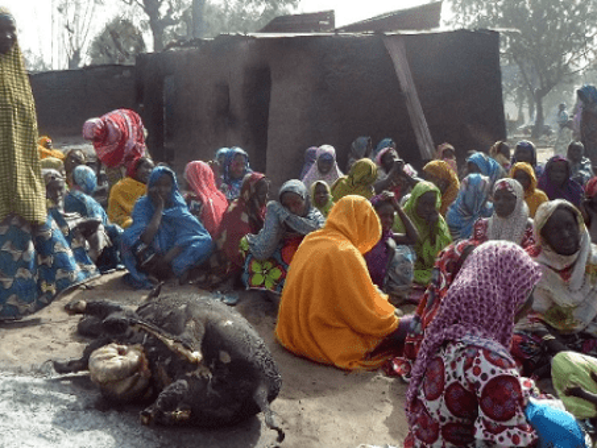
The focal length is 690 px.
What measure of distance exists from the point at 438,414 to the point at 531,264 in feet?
2.37

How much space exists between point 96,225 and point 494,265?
16.4 feet

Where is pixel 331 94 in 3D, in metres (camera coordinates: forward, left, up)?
(10.32, -0.49, 1.93)

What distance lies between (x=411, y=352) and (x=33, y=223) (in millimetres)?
2957

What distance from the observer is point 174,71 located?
13336 mm

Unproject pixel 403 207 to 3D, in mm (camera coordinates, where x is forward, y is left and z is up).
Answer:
(6647, -1003, 157)

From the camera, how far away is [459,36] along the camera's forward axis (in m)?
11.4

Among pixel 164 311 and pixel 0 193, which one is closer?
pixel 164 311

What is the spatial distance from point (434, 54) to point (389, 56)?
3.46 feet

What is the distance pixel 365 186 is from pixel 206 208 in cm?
176

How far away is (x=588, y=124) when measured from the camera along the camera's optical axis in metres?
11.0

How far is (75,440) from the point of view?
3386 mm

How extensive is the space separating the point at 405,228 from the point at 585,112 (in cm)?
610

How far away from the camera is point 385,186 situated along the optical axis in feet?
26.3

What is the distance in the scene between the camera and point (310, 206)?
6090mm

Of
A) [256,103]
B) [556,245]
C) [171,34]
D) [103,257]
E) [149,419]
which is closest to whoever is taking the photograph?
[149,419]

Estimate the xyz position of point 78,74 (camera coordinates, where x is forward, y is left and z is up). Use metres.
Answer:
(16.31, 5.27, 3.58)

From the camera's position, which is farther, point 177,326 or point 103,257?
point 103,257

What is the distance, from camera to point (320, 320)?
4947 mm

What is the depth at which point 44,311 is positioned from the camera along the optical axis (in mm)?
5500

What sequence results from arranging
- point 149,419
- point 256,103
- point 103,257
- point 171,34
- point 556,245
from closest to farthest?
point 149,419
point 556,245
point 103,257
point 256,103
point 171,34

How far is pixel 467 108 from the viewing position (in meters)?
11.5

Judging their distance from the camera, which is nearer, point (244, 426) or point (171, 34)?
point (244, 426)
